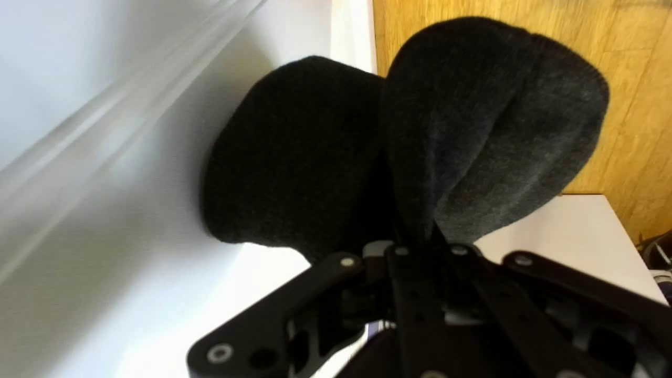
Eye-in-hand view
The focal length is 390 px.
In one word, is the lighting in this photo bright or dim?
Bright
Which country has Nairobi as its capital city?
Kenya
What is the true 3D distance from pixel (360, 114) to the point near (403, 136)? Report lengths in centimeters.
3.8 centimetres.
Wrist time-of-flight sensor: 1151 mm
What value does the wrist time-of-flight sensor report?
1151 mm
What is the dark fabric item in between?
The gripper's jaws
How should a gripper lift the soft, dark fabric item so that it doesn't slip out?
Pinch a fold firmly
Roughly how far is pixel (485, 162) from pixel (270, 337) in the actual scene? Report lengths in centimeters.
10.7 centimetres.
